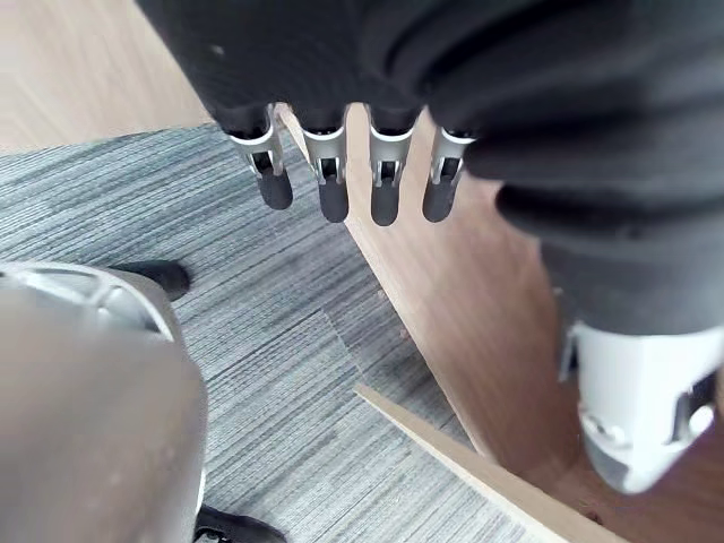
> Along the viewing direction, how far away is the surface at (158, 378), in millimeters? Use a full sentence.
In this image, the depth of the surface at (158, 378) is roughly 182 millimeters.
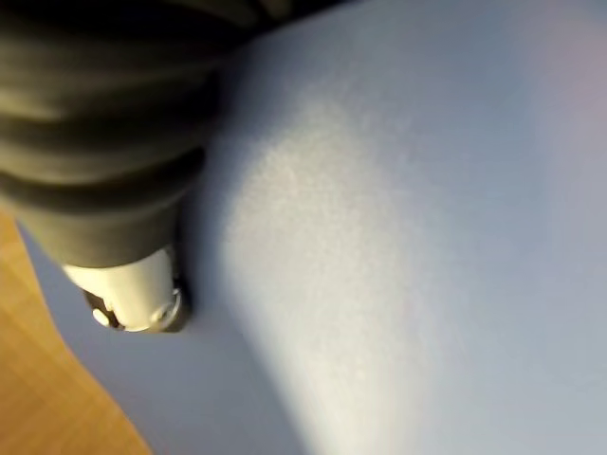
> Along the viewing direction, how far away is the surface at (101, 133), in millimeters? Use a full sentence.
In this image, the depth of the surface at (101, 133) is roughly 82 millimeters.
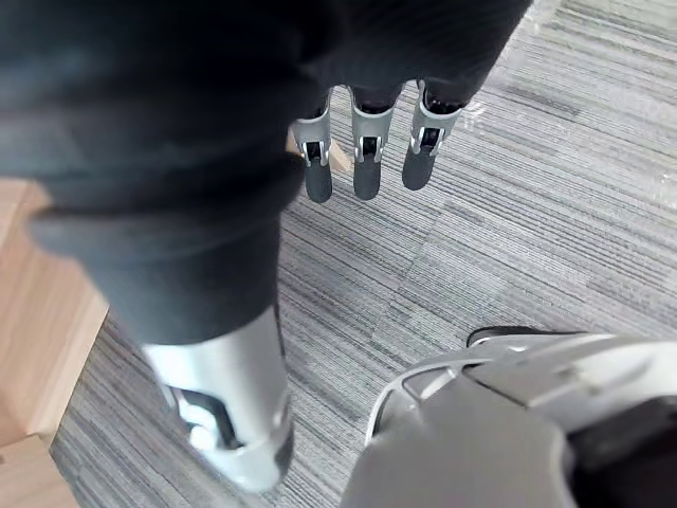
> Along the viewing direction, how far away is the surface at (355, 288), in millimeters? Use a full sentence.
In this image, the depth of the surface at (355, 288) is roughly 576 millimeters.
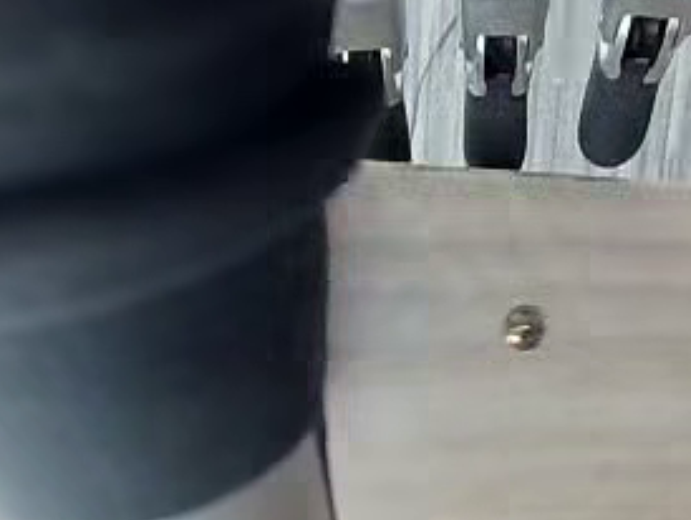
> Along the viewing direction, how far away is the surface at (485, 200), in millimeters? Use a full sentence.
In this image, the depth of the surface at (485, 200) is roughly 124 millimeters.
